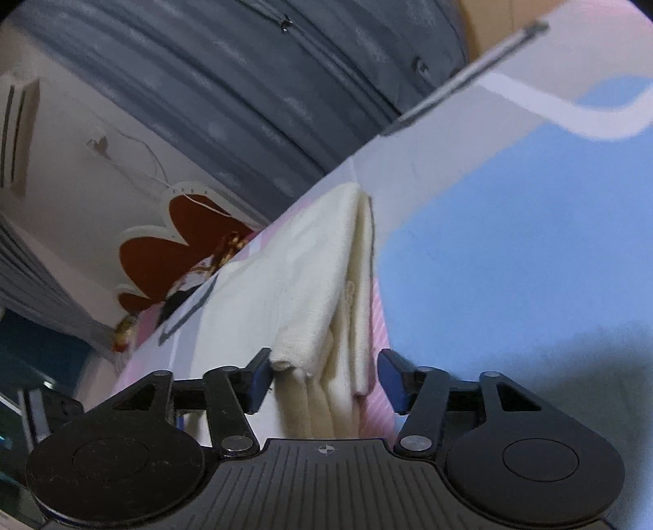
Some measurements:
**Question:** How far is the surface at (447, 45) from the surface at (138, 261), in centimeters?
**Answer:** It comes to 188.1 centimeters.

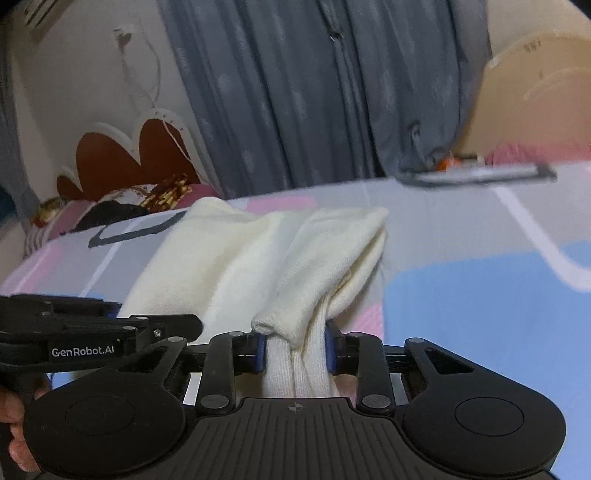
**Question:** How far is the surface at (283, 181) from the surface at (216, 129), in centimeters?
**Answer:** It comes to 38.8 centimeters.

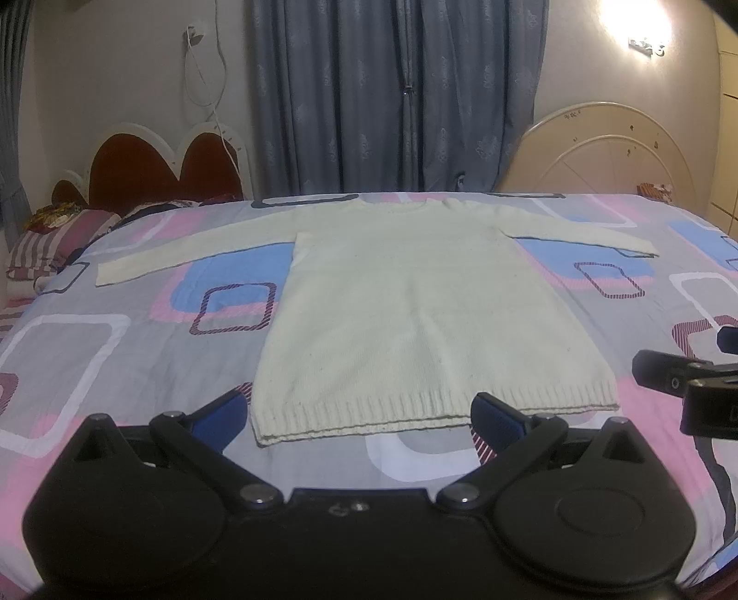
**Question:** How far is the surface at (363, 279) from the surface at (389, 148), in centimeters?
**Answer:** It comes to 124.4 centimeters.

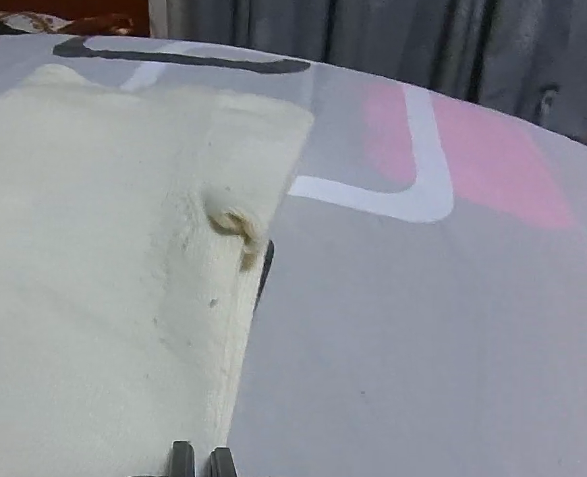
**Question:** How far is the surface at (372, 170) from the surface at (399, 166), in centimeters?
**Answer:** It comes to 2.1 centimeters.

